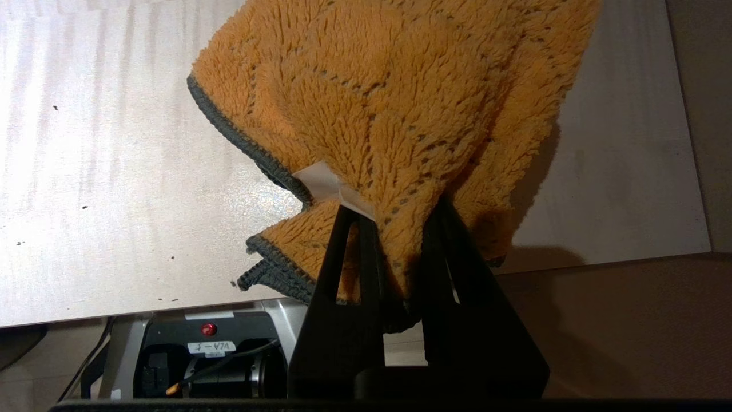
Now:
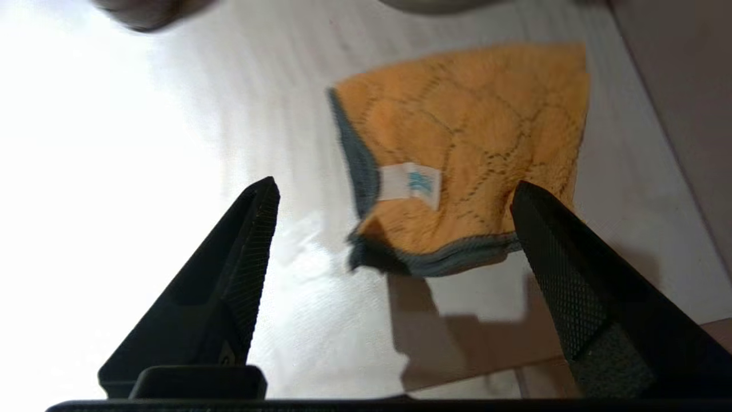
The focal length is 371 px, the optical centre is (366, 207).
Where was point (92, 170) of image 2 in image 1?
[118, 32]
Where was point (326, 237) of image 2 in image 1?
hidden
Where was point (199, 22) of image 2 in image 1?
out of view
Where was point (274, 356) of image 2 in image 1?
hidden
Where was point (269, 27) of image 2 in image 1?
out of view
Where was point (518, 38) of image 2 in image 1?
out of view
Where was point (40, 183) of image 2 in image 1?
[58, 36]
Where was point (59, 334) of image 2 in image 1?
[68, 191]
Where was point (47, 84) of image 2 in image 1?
out of view
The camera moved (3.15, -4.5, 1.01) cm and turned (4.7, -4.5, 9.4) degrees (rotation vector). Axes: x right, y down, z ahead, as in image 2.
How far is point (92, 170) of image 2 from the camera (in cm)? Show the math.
Same point in image 1: (118, 32)
Lens distortion: small
Corrected for the turn = (118, 32) rotated by (-4.7, 4.5, -9.4) degrees = (144, 112)
Shift in y = 112 - 170 = -58 px
Pixels from centre = 112 - 207 = -95 px
Depth = (focal length × move down - pixels from centre × move ahead) / shift = (371 × (-4.5) - (-95) × 1.01) / (-58) = (-1669.5 - (-95.95)) / (-58) = -1573.55 / (-58) = 27.1 cm
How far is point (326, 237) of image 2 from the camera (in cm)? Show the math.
Same point in image 1: hidden, so can't triangulate
Estimated depth ≈ 23.2 cm
